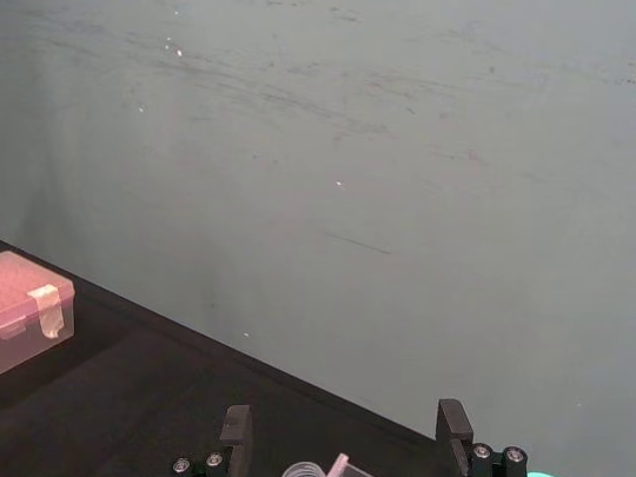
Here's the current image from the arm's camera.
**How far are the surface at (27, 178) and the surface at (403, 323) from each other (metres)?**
0.838

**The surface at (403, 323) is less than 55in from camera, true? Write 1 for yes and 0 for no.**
1

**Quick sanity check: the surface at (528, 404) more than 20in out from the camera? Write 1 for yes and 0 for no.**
1

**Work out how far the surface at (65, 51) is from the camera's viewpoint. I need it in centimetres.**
83.2

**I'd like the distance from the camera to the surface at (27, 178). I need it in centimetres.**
99.3

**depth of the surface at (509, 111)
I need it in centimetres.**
57.9

